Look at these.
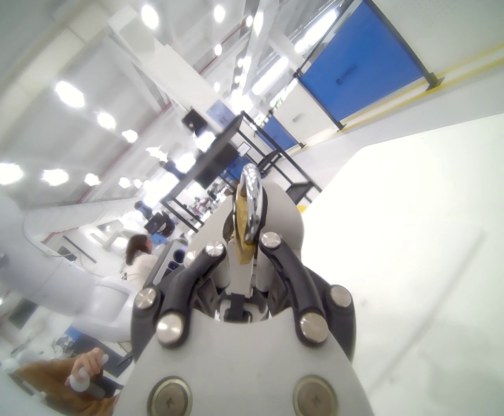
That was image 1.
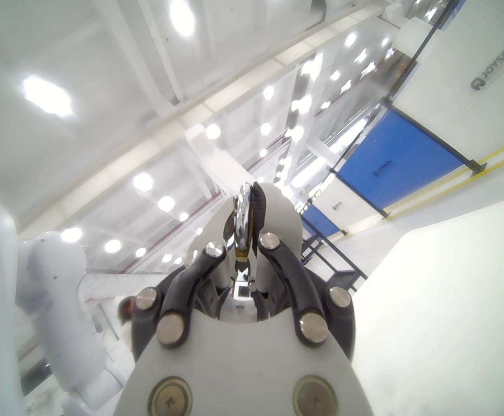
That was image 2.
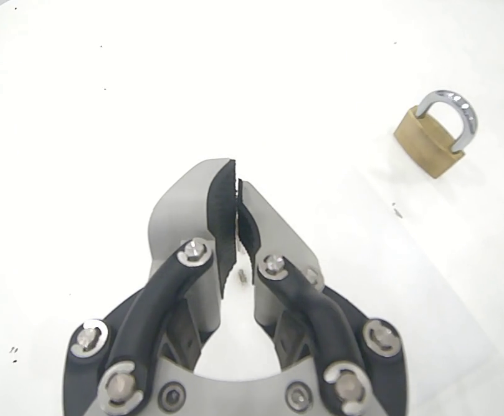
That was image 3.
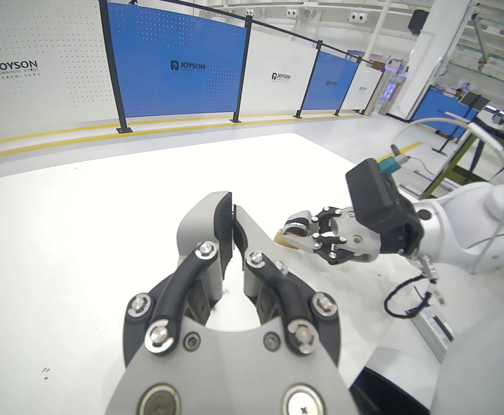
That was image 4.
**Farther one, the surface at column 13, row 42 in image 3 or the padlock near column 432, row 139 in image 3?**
The surface at column 13, row 42 in image 3.

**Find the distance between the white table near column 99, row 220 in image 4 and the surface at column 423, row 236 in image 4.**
0.46 m.

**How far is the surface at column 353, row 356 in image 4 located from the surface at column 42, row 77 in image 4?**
2.40 m.

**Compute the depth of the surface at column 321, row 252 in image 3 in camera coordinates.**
0.20 m.

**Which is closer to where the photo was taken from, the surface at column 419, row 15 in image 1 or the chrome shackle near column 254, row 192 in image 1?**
The chrome shackle near column 254, row 192 in image 1.

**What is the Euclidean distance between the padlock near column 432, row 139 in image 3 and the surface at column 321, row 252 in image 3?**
0.10 m.

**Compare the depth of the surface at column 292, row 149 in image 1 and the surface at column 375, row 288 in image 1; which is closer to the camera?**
The surface at column 375, row 288 in image 1.

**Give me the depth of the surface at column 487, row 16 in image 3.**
0.24 m.

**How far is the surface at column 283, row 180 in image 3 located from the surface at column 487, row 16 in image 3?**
0.24 m.

